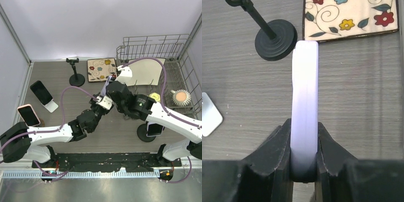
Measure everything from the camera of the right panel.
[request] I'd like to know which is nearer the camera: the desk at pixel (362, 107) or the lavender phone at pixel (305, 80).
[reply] the lavender phone
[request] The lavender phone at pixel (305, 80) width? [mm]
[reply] 12 mm
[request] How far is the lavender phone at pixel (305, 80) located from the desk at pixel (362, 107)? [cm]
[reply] 33.7 cm
